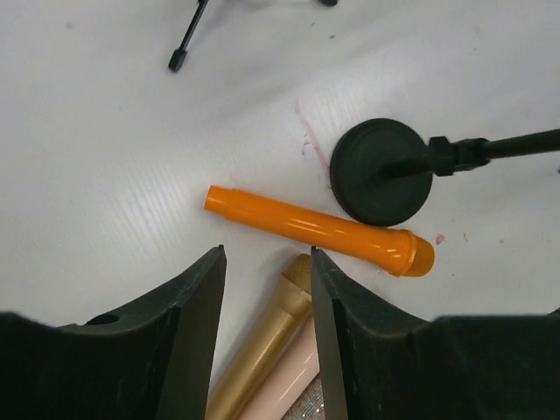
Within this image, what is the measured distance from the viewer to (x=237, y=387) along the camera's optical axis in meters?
0.32

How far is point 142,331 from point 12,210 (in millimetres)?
321

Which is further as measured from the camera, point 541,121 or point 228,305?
point 541,121

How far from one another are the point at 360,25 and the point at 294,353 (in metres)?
0.34

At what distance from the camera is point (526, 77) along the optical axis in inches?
16.05

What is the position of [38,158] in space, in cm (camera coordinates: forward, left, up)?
(30.5, 22.0, 5.0)

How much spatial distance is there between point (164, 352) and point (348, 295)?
0.05m

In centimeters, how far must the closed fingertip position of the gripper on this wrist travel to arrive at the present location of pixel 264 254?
20.2

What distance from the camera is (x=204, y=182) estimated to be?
13.20 inches

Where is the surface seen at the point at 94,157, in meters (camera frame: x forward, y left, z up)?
(0.314, 0.174, 0.052)

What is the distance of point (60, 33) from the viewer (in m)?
0.30

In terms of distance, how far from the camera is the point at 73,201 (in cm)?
31.2

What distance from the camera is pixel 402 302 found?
15.15 inches

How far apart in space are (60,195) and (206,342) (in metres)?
0.27

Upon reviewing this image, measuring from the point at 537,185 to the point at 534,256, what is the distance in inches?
3.45

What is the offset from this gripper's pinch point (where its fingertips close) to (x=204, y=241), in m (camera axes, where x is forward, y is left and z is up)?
(0.188, 0.070, -0.008)

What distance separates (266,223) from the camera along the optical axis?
322 mm

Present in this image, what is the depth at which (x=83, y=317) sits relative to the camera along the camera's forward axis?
12.52 inches

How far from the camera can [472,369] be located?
0.03 m

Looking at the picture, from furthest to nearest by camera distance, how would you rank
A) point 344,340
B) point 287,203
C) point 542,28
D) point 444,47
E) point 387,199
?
point 542,28 > point 444,47 > point 387,199 > point 287,203 > point 344,340

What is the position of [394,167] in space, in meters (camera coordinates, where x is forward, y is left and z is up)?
(0.334, -0.109, 0.046)

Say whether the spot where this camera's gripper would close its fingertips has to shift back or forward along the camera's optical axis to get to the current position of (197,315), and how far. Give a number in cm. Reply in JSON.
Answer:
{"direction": "back", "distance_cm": 5.2}

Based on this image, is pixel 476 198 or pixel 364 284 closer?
pixel 364 284

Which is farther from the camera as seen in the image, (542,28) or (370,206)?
(542,28)

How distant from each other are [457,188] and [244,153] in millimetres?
247

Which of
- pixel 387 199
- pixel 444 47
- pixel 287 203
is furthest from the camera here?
pixel 444 47

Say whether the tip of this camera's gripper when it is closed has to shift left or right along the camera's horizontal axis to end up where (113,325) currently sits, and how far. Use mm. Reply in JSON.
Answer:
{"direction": "left", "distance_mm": 28}
